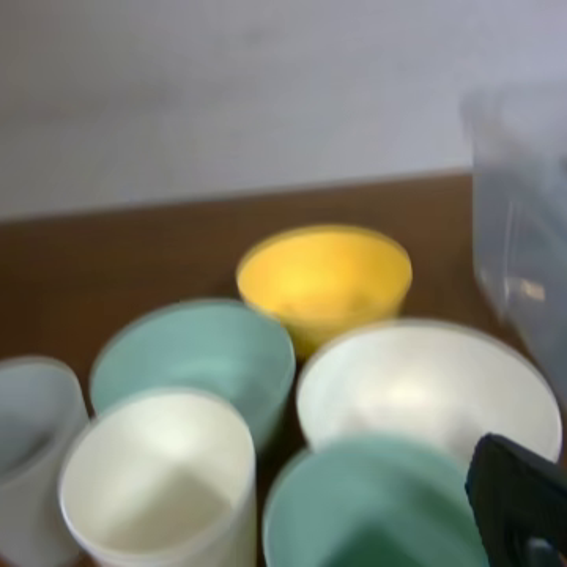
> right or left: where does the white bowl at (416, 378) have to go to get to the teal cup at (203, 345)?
Left
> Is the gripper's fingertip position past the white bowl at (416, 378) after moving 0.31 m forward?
Yes
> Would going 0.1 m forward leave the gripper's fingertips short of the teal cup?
Yes
